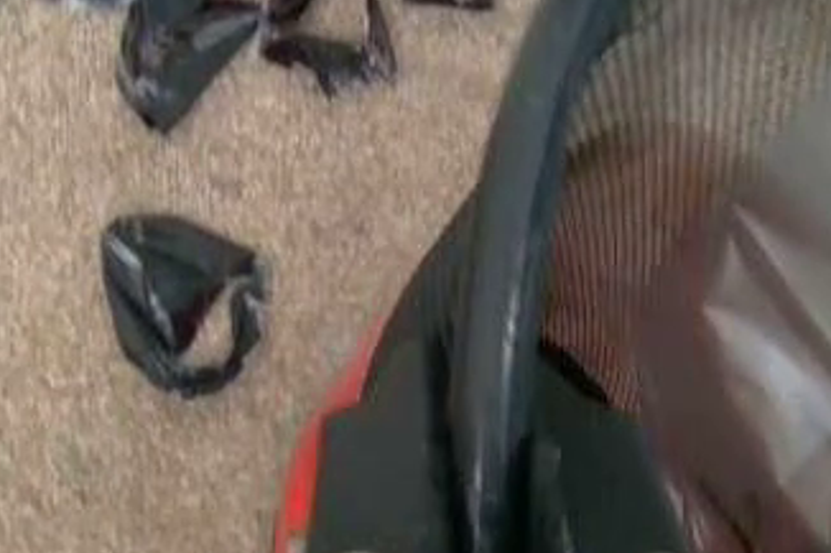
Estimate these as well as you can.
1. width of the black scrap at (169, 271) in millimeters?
I'd estimate 63 millimeters.
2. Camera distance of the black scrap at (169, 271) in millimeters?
Its depth is about 347 millimeters.
